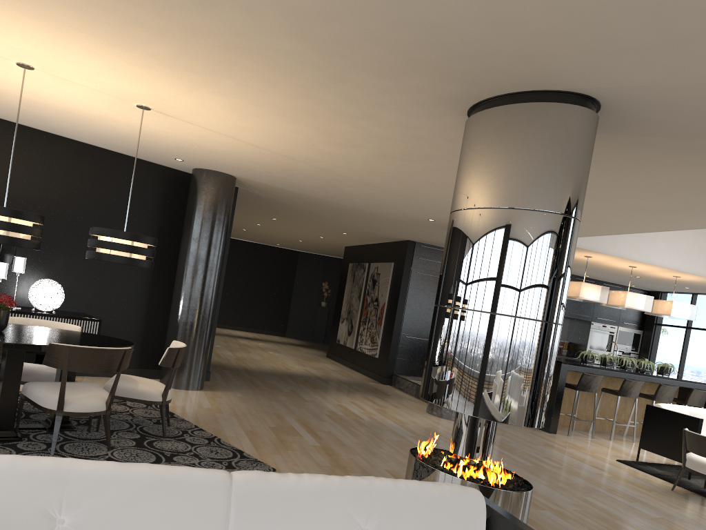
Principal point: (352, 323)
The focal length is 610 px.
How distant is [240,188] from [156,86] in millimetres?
4126

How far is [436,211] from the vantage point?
7.77 meters

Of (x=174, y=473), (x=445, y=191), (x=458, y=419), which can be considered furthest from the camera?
(x=445, y=191)

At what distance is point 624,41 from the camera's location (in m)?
2.66

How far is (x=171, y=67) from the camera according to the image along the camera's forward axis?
3.99 m

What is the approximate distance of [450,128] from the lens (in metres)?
4.29

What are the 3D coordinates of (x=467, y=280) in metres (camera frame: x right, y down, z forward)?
(0.67, -0.25, 3.55)

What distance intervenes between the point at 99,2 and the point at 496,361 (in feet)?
9.31

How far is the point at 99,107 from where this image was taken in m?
5.32

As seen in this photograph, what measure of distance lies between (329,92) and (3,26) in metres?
2.04

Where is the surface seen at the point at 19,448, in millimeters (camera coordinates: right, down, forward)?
(-2345, 882, 4282)

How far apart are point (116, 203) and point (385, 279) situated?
230 inches

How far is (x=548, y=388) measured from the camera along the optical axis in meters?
3.42

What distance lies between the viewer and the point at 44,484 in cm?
177

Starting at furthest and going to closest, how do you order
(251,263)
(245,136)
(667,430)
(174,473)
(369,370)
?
(251,263)
(369,370)
(667,430)
(245,136)
(174,473)

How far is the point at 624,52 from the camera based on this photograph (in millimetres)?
2759

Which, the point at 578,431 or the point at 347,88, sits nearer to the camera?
the point at 347,88

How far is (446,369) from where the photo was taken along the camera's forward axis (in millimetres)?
3609

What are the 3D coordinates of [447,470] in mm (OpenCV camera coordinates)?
(567, 877, 3638)

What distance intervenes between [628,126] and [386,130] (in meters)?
1.70

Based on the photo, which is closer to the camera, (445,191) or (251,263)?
(445,191)

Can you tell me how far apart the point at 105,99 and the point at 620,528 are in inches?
214

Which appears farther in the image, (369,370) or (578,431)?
(369,370)
